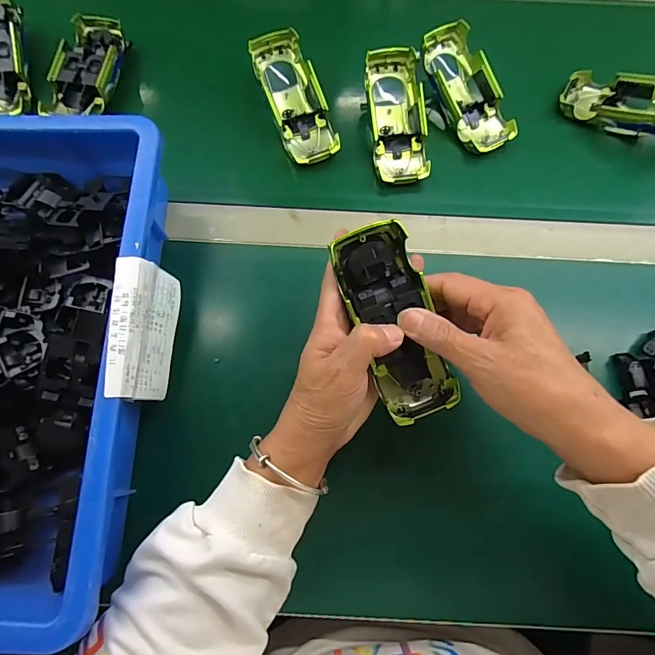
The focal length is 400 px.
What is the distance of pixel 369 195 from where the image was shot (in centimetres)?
42.1

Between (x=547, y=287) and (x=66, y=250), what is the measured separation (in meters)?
0.434

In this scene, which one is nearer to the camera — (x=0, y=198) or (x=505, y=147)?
(x=0, y=198)

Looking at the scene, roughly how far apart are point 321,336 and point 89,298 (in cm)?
21.8

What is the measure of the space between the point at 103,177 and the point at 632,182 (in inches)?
21.40

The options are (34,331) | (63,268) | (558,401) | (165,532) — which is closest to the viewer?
(558,401)

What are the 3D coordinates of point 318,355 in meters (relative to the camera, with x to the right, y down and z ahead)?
(-0.006, 0.018, 0.258)

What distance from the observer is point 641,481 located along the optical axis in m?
0.201

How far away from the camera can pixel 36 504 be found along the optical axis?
29.5 cm

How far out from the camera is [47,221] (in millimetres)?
345

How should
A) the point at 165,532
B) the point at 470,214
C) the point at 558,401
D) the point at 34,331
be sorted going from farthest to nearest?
the point at 470,214
the point at 34,331
the point at 165,532
the point at 558,401

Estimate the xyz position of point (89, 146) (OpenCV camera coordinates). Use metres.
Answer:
(-0.202, -0.153, 0.341)

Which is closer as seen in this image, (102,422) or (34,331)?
(102,422)

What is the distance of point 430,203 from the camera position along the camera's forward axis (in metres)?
0.417

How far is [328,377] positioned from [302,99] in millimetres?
330

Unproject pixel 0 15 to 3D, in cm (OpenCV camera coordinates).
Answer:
(-34.3, -32.8, 42.4)

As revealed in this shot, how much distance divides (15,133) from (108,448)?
27.3 centimetres

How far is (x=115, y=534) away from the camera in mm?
297

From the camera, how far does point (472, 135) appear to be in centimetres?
42.4

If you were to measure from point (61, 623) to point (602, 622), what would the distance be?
350 mm

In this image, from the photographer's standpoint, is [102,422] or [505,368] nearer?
[505,368]

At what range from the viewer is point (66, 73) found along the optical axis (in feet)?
1.348

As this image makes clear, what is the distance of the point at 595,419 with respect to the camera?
0.209 metres
